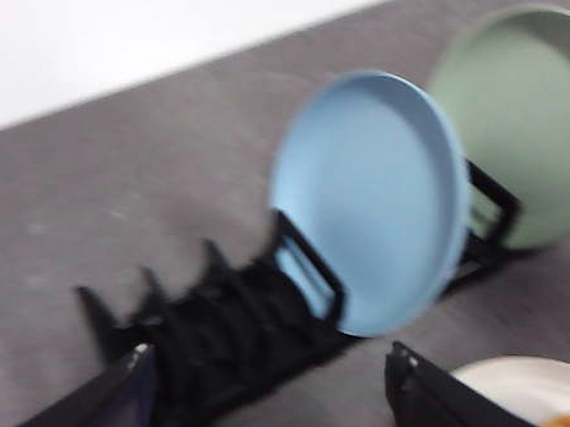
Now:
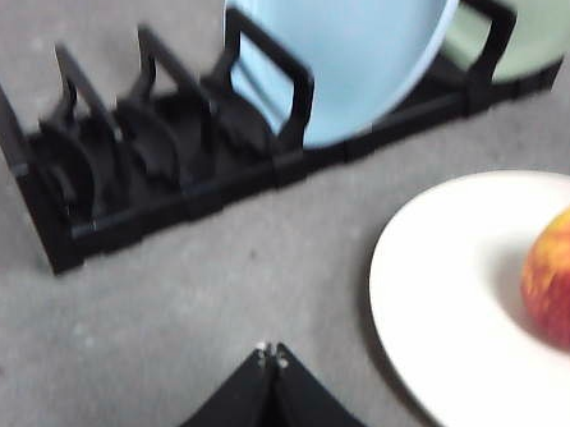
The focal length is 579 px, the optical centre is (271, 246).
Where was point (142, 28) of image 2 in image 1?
[206, 242]
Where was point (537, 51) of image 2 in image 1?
[541, 232]
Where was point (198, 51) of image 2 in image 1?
[250, 216]
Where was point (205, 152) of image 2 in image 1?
[260, 349]
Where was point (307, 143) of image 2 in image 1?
[343, 332]
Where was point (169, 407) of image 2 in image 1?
out of view
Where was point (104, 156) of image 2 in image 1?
[179, 349]
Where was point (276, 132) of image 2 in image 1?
[318, 316]
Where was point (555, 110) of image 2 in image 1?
[562, 269]
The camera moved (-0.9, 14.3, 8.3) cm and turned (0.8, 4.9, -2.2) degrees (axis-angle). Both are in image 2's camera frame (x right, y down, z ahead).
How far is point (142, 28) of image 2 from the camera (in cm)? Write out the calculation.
Same point in image 1: (206, 242)
Lens distortion: small
Without the rotation = (206, 242) rotated by (-0.8, -4.9, 2.2) degrees = (155, 247)
Disparity in y = 247 - 28 = 219 px
Pixels from centre = 247 - 246 = 1 px
Depth = (focal length · move down - pixels from centre · move ahead) / disparity = (579 · 14.3 - 1 · 8.3) / 219 = (8279.7 - 8.3) / 219 = 8271.4 / 219 = 37.8 cm
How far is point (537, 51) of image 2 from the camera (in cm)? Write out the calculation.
Same point in image 1: (541, 232)
Lens distortion: small
Without the rotation = (541, 232) rotated by (-0.8, -4.9, 2.2) degrees = (483, 250)
Disparity in y = 250 - 51 = 199 px
Pixels from centre = 250 - 246 = 4 px
Depth = (focal length · move down - pixels from centre · move ahead) / disparity = (579 · 14.3 - 4 · 8.3) / 199 = (8279.7 - 33.2) / 199 = 8246.5 / 199 = 41.4 cm
